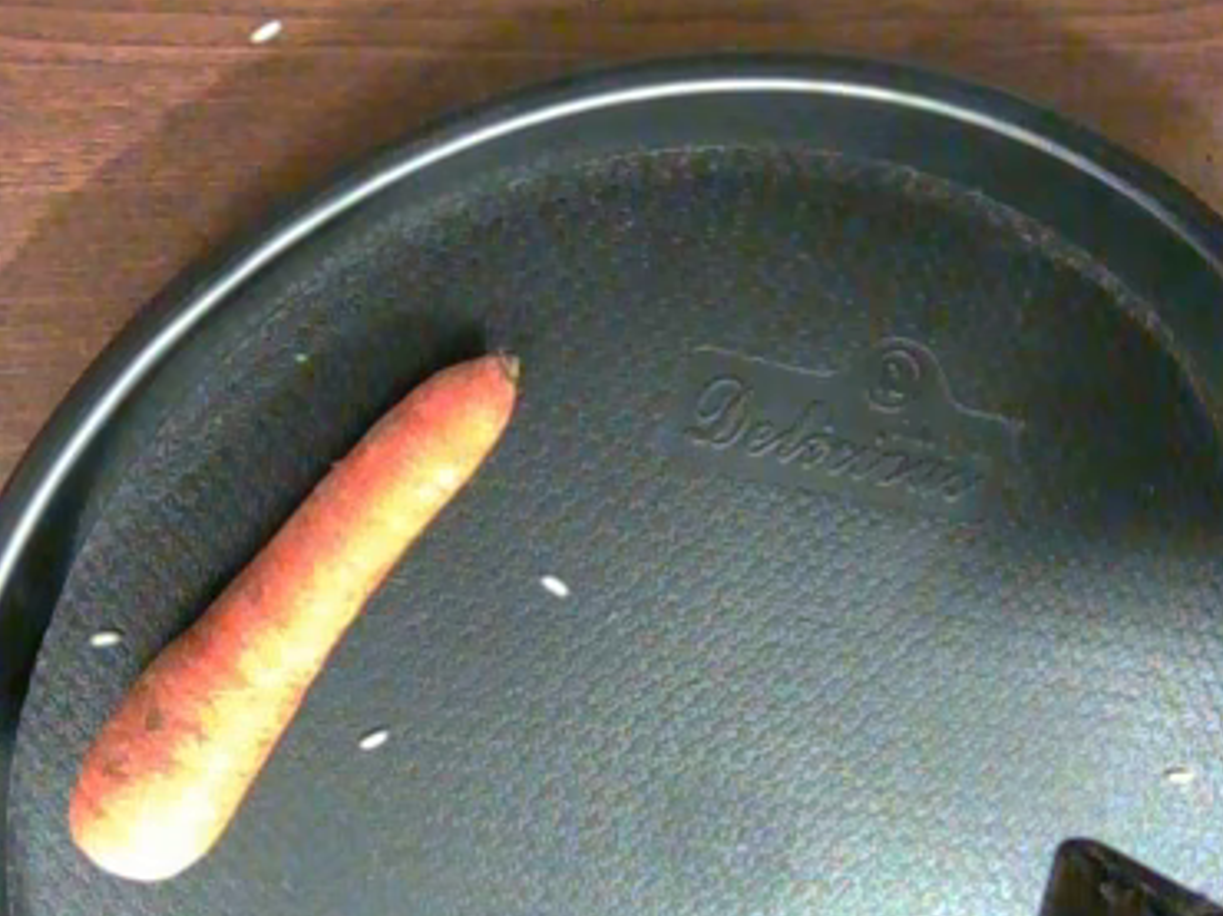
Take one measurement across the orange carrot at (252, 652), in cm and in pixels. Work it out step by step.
Actual span ≈ 12.7 cm
Opposite edges: (102, 867), (455, 363)
Span in the image = √((455 − 102)² + (867 − 363)²) = 615 px
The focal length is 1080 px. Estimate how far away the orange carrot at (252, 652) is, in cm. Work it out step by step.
Depth = focal length × actual span / span in the image = 1080 × 12.7 / 615 = 22.3 cm
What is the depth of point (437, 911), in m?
0.257
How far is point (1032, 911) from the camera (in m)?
0.289
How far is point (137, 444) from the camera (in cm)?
22.1
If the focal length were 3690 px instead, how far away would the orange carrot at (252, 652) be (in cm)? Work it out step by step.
Depth = focal length × actual span / span in the image = 3690 × 12.7 / 615 = 76.2 cm
